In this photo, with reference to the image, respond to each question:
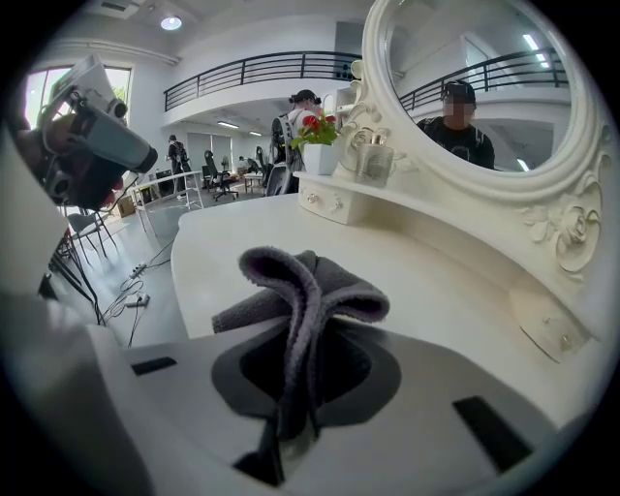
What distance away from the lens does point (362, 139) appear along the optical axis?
0.957ft

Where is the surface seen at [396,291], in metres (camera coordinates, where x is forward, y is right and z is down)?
(0.165, 0.112, 0.058)

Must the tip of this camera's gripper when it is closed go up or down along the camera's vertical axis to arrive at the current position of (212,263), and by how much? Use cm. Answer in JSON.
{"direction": "up", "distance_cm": 2.9}

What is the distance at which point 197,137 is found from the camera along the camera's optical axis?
342.4cm

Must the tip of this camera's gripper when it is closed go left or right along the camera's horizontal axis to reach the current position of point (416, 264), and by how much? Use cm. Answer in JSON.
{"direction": "right", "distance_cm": 18.6}

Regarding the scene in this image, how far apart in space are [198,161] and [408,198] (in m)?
5.829

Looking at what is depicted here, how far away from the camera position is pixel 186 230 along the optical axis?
0.249 m

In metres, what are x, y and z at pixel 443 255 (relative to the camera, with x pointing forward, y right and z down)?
(0.240, 0.280, 0.020)

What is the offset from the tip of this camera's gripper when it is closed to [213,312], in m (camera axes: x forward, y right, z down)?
(0.016, -0.087, 0.013)

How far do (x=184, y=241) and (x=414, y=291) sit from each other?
14.51 inches

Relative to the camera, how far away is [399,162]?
0.882 feet

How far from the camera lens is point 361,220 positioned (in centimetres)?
33.5

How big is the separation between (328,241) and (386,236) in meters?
0.132

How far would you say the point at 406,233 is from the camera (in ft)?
1.001

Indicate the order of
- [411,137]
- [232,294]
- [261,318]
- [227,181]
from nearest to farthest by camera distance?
1. [261,318]
2. [232,294]
3. [411,137]
4. [227,181]

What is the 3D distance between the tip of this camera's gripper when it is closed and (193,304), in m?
0.116

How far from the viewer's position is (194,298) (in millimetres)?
131

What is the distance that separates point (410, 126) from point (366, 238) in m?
0.255

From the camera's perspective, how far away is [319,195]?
320 millimetres

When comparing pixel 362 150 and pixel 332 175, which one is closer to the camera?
pixel 362 150

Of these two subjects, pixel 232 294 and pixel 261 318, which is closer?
pixel 261 318

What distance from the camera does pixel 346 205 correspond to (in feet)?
0.944

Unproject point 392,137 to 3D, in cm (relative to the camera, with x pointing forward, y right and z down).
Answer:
(25.6, 18.9, -24.3)

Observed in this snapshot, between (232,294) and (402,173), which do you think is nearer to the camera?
(232,294)

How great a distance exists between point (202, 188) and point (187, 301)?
16.655 feet

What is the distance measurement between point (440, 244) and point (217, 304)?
15.78 inches

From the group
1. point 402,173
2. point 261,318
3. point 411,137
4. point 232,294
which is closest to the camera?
point 261,318
